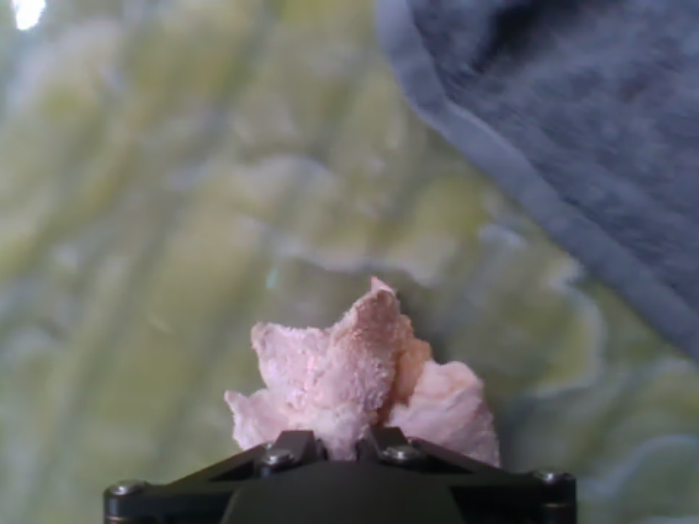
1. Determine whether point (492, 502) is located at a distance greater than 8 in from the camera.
No.
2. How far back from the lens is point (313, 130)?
260 mm.
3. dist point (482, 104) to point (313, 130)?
66 mm.
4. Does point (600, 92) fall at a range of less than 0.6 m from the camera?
Yes.
